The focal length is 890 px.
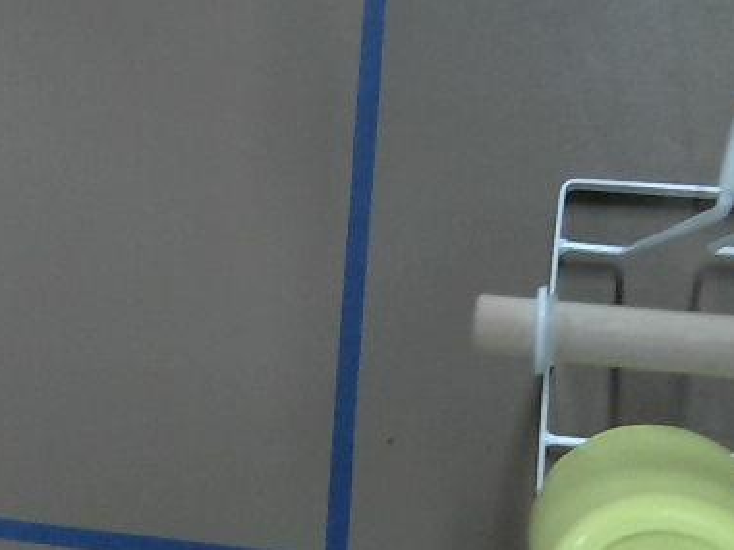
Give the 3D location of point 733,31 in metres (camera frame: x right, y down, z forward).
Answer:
(0.146, -0.097, 0.362)

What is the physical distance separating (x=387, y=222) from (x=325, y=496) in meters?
0.121

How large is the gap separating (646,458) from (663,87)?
0.185 m

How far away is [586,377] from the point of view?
1.182 ft

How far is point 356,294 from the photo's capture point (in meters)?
0.387

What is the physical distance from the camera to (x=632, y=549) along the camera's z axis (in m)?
0.203

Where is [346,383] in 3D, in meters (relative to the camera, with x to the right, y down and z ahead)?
(-0.009, 0.047, 0.384)

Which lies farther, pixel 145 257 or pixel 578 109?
pixel 145 257

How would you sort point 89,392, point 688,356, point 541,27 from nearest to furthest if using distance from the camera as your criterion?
point 688,356
point 541,27
point 89,392

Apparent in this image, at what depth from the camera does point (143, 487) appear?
1.314 ft

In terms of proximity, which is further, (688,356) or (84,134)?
(84,134)

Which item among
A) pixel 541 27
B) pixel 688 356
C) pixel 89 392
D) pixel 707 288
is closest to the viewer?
pixel 688 356

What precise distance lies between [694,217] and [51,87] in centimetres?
29.9

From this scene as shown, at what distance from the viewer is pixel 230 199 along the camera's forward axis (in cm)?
40.5

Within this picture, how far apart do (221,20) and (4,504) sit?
0.248m

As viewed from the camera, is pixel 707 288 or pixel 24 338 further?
pixel 24 338

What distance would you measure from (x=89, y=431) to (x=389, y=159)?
0.185 metres

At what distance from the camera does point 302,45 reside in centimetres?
40.4

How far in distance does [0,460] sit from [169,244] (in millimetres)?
131

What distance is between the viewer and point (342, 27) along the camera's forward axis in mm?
401

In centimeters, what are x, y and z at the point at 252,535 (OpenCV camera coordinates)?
(-5.0, 11.4, 38.7)

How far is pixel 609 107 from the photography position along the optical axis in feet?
1.213

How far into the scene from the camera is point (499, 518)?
36.3 cm
